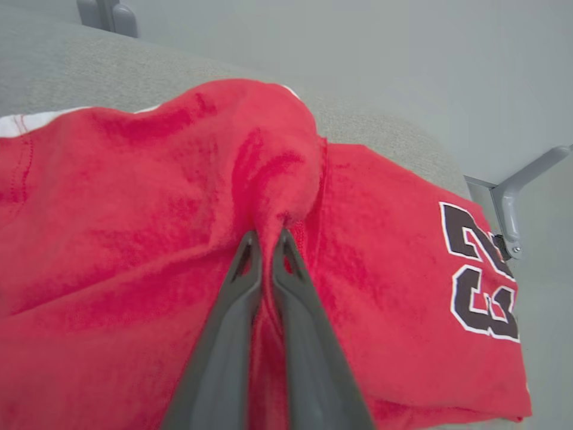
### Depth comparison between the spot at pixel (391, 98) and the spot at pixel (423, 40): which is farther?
The spot at pixel (391, 98).

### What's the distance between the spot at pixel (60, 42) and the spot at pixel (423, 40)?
51.8 cm.

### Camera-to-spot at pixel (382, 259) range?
20.2 cm.

